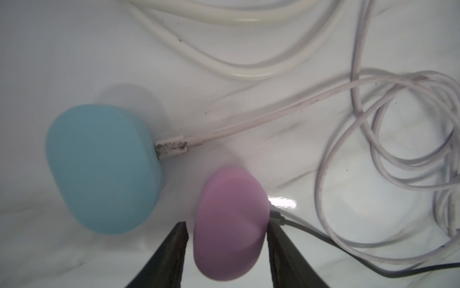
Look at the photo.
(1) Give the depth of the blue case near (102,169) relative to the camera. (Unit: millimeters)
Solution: 72 mm
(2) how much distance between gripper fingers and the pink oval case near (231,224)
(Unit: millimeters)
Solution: 13 mm
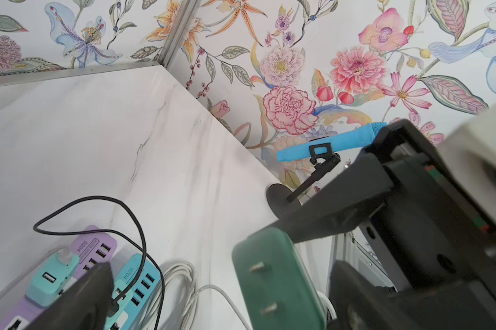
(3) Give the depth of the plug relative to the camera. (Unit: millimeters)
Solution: 89 mm
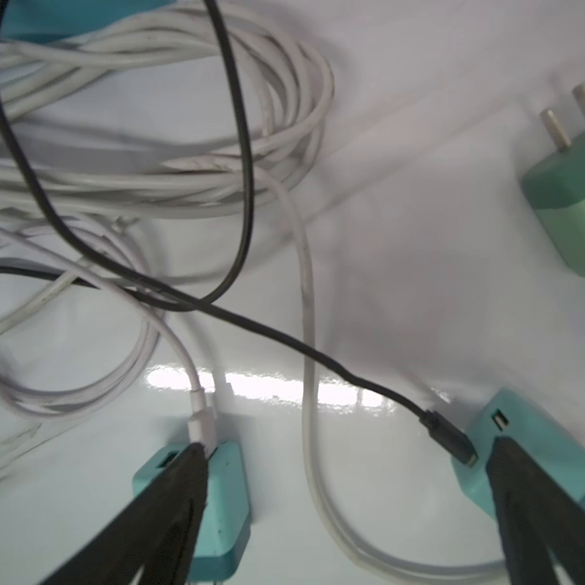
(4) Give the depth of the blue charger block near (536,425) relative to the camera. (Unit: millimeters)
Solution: 127 mm
